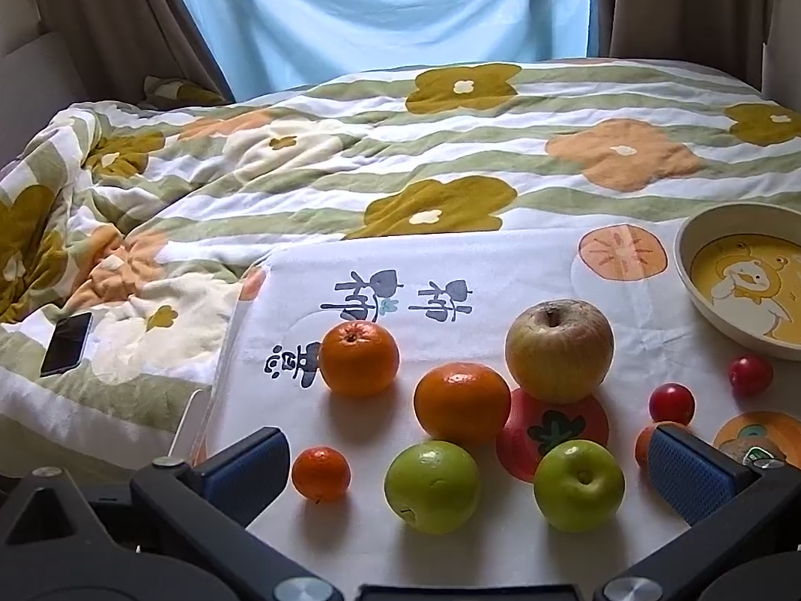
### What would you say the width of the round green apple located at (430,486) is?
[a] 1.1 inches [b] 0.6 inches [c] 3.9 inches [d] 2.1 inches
[d]

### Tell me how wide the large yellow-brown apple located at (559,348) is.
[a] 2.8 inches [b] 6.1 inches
[a]

